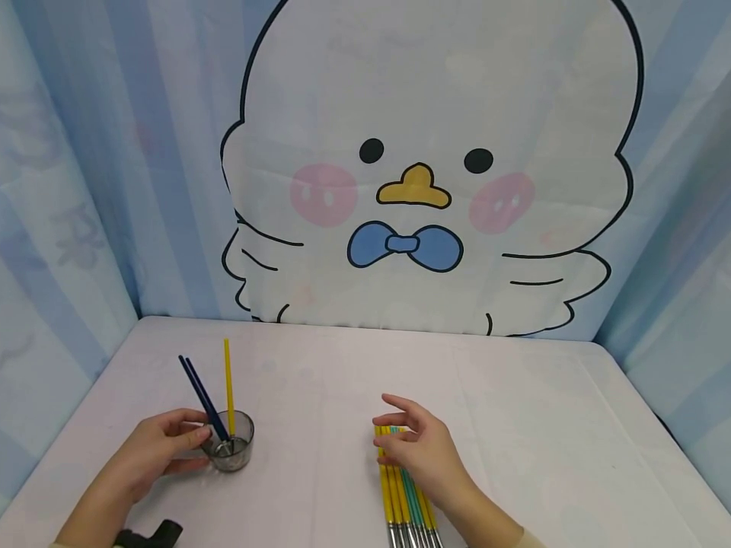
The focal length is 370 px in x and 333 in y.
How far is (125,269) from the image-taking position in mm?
695

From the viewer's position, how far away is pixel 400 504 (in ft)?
1.67

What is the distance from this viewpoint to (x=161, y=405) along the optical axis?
0.63 metres

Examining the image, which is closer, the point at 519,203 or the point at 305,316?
the point at 519,203

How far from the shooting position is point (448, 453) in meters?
0.47

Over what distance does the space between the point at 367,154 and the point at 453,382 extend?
0.47 meters

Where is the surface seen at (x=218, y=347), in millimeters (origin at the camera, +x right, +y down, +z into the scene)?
(-294, 162, 717)

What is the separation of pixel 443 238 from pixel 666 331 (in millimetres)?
427

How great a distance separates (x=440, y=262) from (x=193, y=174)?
0.45m

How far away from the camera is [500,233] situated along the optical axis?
0.67m

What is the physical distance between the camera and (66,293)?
1.771 ft

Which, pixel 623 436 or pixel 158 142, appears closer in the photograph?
pixel 158 142

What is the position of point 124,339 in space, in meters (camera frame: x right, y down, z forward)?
(-0.463, 0.138, 0.677)

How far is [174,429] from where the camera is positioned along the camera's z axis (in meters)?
0.50

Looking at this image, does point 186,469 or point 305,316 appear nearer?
point 186,469

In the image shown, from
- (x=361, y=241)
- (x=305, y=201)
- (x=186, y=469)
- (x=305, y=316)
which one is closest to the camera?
(x=186, y=469)

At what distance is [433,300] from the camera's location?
0.76 metres

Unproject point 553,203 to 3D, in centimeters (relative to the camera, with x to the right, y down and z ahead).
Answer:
(31.5, -13.2, 64.8)

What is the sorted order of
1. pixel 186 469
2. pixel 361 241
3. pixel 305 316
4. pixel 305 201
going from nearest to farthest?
pixel 186 469
pixel 305 201
pixel 361 241
pixel 305 316

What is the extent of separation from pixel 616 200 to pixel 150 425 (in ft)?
2.57

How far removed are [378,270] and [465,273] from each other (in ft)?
0.55

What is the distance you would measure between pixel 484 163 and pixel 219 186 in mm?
412

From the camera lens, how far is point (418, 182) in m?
0.62
